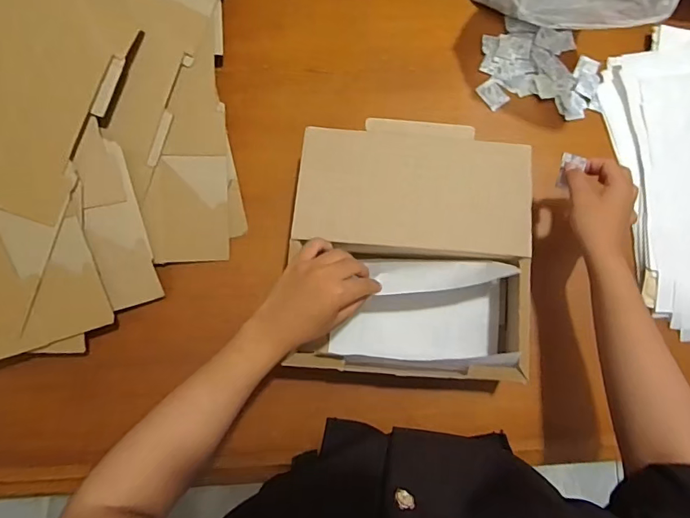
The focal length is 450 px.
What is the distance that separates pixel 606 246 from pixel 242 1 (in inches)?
22.44

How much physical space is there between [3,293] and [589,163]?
672 mm

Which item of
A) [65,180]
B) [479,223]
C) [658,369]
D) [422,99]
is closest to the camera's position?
[658,369]

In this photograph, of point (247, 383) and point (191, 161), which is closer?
point (247, 383)

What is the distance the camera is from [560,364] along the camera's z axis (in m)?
0.556

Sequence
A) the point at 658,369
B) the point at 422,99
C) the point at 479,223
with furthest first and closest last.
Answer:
1. the point at 422,99
2. the point at 479,223
3. the point at 658,369

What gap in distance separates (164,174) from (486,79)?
1.454ft

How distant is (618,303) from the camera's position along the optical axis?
39.7cm

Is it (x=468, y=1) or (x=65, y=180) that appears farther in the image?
(x=468, y=1)

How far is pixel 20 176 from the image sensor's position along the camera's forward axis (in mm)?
547

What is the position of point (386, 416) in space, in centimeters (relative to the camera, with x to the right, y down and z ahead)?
(5.7, 20.4, 57.6)

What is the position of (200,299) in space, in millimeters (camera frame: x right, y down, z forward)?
(-180, 52, 602)

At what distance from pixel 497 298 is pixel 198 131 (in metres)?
0.442

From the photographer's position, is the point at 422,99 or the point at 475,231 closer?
the point at 475,231

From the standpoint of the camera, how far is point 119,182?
0.576 metres

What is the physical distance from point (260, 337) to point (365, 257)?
0.161m

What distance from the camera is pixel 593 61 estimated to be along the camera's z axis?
0.587m

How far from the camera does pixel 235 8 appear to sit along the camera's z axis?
2.095ft

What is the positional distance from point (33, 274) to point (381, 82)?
48.6 cm

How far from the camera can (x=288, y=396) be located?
582 mm

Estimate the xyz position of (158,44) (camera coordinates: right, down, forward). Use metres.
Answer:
(-0.226, -0.266, 0.589)

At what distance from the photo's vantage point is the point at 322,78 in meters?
0.635

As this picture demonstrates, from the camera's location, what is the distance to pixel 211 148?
0.607 metres
